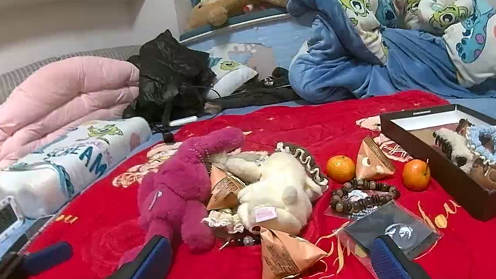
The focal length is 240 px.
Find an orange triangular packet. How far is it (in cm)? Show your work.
Location: (283, 257)
Opposite edges: (261, 258), (324, 257)
Span in the image = sqrt((324 - 261)^2 + (258 - 257)^2) = 63 px
True span: about 4.9 cm
Distance from the camera = focal length * true span / span in the image = 240 * 4.9 / 63 = 18.7 cm
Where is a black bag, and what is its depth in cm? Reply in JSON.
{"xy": [172, 71], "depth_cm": 102.6}
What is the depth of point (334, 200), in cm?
24.3
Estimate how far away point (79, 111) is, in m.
0.790
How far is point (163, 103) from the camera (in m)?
0.938
